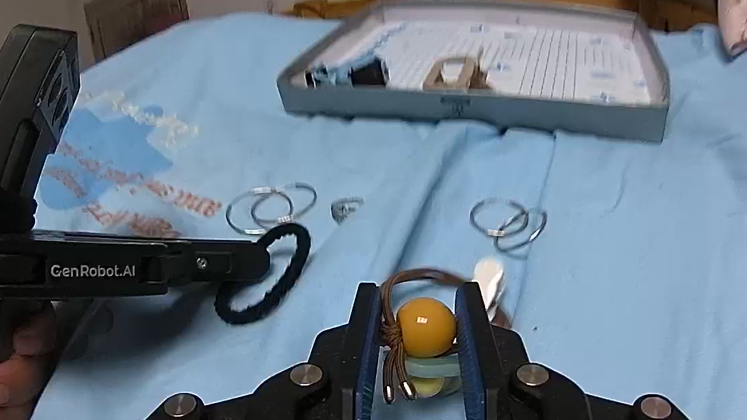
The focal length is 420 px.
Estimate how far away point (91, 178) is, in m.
0.291
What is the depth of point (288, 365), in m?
0.139
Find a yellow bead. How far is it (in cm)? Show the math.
Position in the image: (426, 322)
Edges: (420, 297), (435, 356)
Size in the image = √((435 − 420)² + (356 − 297)²) = 61 px
Actual size ≈ 1.7 cm
Depth = focal length × actual size / size in the image = 420 × 1.7 / 61 = 11.7 cm
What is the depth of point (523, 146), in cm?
27.5
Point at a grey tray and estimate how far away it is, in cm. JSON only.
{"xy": [603, 118], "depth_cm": 27.4}
